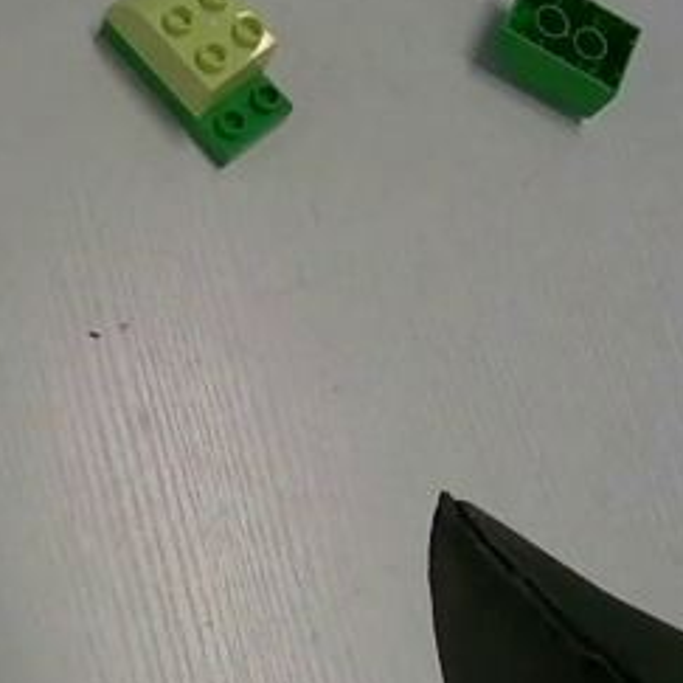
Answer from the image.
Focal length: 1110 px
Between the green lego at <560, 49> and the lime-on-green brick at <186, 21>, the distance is fourteen centimetres.
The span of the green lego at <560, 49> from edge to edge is five centimetres.
